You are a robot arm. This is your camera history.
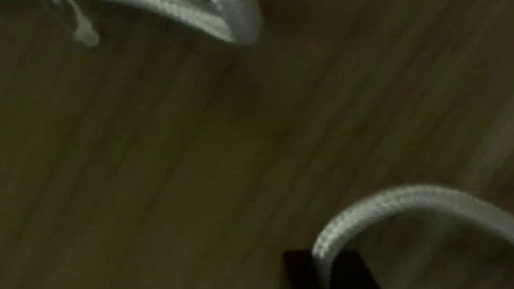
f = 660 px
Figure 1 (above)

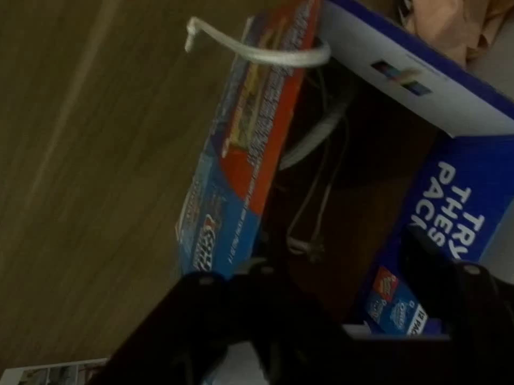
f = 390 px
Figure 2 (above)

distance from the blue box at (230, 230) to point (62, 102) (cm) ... 25
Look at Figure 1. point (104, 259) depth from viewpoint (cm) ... 18
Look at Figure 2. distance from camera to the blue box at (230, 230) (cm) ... 24
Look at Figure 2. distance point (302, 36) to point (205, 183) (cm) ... 17
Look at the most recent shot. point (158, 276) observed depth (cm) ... 48
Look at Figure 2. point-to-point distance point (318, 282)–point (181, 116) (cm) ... 24
